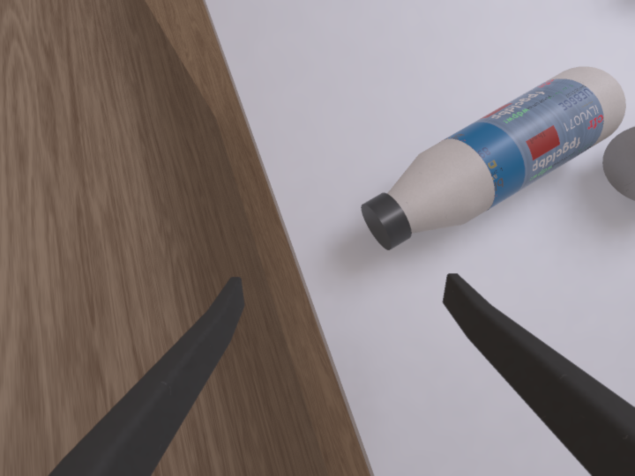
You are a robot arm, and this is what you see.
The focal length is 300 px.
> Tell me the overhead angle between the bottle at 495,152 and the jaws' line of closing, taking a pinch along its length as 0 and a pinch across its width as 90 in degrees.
29
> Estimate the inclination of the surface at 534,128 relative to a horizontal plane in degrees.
7
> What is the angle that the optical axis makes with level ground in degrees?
72
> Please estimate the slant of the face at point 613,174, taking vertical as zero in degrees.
0
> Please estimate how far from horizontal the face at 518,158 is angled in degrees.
29
